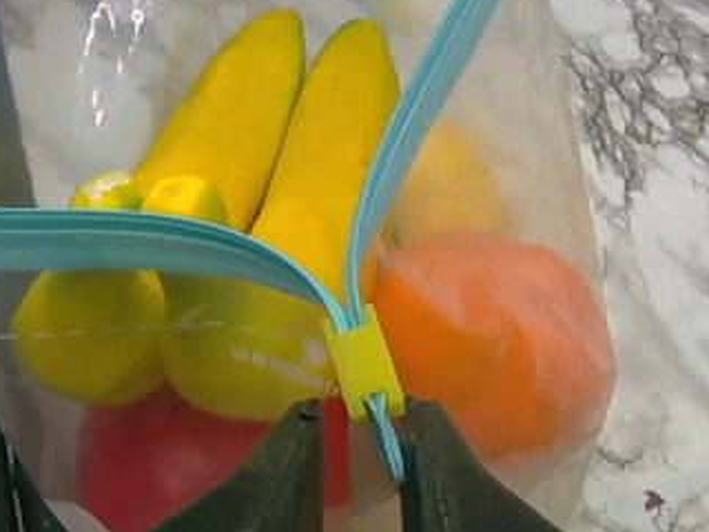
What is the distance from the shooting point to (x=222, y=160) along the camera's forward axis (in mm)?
215

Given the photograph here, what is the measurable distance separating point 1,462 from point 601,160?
1.075 feet

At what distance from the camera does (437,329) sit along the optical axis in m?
0.183

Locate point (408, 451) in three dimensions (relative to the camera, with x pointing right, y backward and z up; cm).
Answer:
(0.7, -11.6, -2.5)

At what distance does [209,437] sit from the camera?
0.583 ft

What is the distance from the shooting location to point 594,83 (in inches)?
19.91

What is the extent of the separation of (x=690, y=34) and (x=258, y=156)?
40.5cm

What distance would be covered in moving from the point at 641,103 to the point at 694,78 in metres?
0.041

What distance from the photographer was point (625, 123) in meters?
0.483

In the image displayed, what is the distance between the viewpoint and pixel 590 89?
1.649ft

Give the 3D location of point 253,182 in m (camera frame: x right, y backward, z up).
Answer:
(-0.024, -0.216, 0.020)

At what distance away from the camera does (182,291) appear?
170mm

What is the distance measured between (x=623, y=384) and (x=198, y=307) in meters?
0.255

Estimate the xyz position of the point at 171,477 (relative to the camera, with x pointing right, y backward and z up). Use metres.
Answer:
(-0.038, -0.180, -0.044)

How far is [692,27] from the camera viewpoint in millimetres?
538

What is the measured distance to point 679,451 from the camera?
1.148 feet
